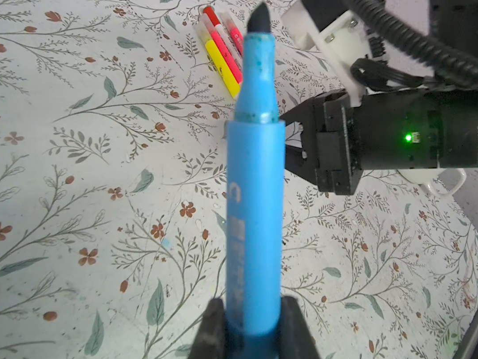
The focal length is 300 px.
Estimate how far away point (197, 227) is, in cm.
29.6
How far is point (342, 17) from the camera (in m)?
0.218
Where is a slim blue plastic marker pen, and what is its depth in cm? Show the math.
Location: (254, 128)
Endpoints: (227, 207), (282, 208)
Size in the image = sqrt((282 - 227)**2 + (208 - 207)**2) = 55 px
Actual size ~ 1.3 cm
Distance from the camera = focal length * actual size / size in the image = 300 * 1.3 / 55 = 7.1 cm
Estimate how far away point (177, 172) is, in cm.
31.6
